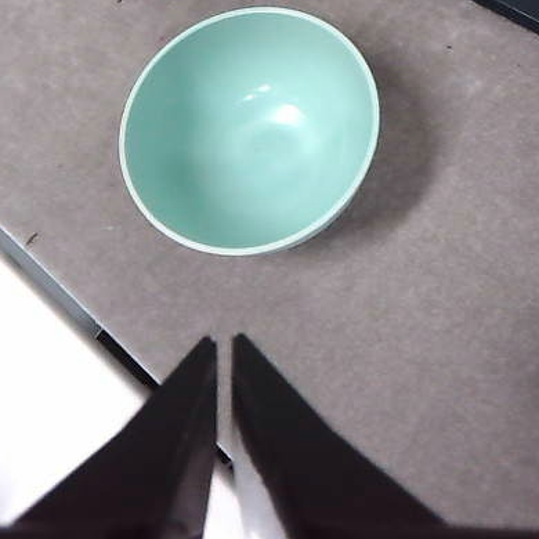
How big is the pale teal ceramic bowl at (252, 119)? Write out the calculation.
Actual size ≈ 12.2 cm
Edges: (120, 131), (377, 131)
Size in pixels = 377 - 120 = 257 px
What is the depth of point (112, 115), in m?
0.367
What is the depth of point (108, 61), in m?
0.378
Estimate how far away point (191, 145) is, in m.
0.332
